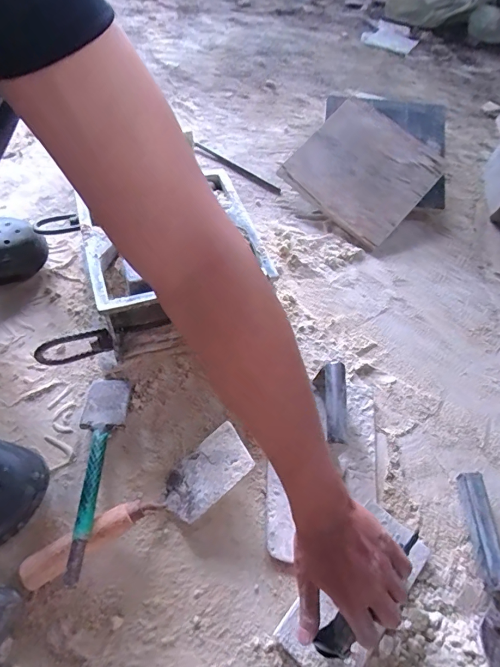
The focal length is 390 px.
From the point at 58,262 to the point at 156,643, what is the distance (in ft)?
1.81

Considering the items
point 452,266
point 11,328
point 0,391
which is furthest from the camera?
point 452,266

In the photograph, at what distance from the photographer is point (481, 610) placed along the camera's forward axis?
1.431 ft

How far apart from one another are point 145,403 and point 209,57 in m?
1.01

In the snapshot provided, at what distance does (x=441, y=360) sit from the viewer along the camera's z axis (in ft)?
2.05

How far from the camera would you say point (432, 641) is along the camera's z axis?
416 mm

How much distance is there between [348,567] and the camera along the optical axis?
0.35 meters

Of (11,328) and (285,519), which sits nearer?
(285,519)

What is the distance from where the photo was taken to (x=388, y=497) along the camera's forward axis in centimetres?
49.7

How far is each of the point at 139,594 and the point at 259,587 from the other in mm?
133

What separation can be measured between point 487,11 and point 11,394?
167.4 cm

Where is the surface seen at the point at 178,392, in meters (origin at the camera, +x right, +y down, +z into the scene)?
(-0.100, 0.083, 0.552)

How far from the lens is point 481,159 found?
97.1 cm

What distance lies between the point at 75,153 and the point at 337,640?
1.463 feet

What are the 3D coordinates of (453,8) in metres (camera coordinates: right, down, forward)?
(0.664, -1.060, 1.286)

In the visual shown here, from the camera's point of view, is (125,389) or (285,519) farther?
(125,389)

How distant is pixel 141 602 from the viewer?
433 millimetres

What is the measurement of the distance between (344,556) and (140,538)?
240 mm

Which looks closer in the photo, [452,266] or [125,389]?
[125,389]

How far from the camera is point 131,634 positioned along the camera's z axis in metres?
0.42

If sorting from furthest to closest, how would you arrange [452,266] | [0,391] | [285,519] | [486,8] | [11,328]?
[486,8] > [452,266] > [11,328] > [0,391] > [285,519]

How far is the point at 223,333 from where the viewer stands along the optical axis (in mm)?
265

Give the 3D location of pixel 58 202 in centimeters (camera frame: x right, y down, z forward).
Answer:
(-35.3, -24.0, 72.4)
